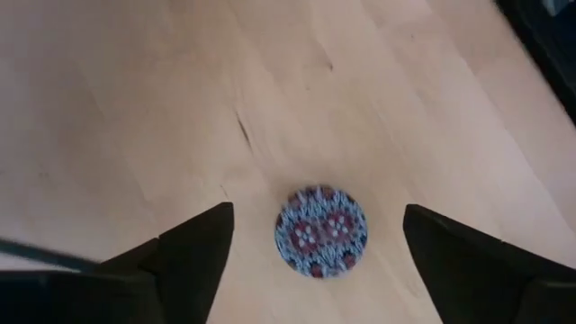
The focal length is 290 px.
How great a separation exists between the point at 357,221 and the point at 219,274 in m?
0.120

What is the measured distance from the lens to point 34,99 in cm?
24.9

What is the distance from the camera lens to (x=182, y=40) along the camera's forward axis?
248mm

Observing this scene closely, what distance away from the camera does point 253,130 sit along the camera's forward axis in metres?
0.240

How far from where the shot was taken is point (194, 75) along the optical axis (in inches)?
9.65

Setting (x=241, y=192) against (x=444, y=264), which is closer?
(x=444, y=264)

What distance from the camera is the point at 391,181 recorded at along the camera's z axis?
0.763ft

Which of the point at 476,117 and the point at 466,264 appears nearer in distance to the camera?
the point at 466,264

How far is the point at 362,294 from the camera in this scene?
0.746 feet

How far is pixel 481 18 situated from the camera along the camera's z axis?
24.0 centimetres

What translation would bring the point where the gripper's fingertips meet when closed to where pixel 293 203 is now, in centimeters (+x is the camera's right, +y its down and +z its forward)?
(-0.8, 0.7, 8.8)

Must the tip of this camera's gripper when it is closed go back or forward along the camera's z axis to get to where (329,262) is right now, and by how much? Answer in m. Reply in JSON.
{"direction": "forward", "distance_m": 0.083}

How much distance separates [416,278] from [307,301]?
87 mm

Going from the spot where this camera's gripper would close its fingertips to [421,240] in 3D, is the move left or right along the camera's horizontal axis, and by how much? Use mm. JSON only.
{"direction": "right", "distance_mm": 33}

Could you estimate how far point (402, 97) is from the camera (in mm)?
237

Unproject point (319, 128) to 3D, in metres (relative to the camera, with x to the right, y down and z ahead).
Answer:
(0.024, -0.030, 0.238)

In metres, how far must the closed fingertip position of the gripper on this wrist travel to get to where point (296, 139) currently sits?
0.134

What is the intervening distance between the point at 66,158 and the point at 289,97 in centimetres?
19.6

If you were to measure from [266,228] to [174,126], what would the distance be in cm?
11.4

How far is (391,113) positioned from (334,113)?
0.151 ft

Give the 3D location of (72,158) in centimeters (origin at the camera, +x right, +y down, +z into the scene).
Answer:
(-18.5, -0.5, 24.4)

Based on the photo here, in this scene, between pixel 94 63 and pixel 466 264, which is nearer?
pixel 466 264

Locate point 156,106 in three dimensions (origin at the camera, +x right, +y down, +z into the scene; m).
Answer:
(-0.113, -0.049, 0.244)

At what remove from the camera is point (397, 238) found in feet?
0.753

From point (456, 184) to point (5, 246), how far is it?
14.70 inches
